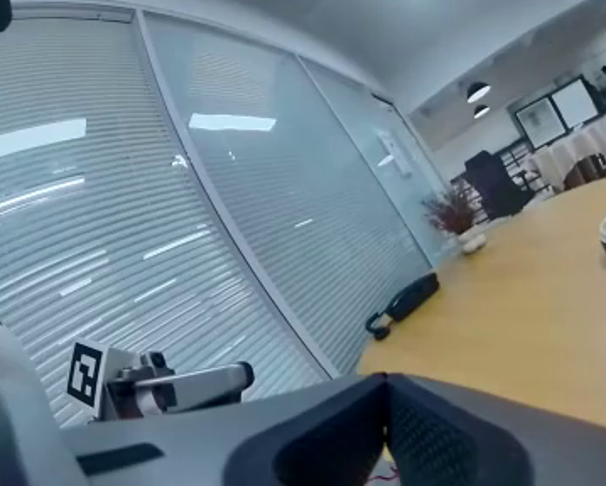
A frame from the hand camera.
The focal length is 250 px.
- How far is point [562, 161] from me, looking through this camera? [m] Format: JSON
- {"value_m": 1.46}
- Is point [497, 404] less than 0.026 metres out from the lens? Format: JSON
- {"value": false}
- Camera distance of point [529, 235]? [m] Format: JSON
- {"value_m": 0.54}
- Pick the farther one: point [365, 409] or point [562, 53]. Format: JSON
- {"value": "point [562, 53]"}
- Could you check which is nearer to the camera, point [394, 26] or point [274, 112]? Format: JSON
- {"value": "point [274, 112]"}
- Between point [497, 404] and point [274, 112], what's the distance? [m] Format: JSON
- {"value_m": 1.40}
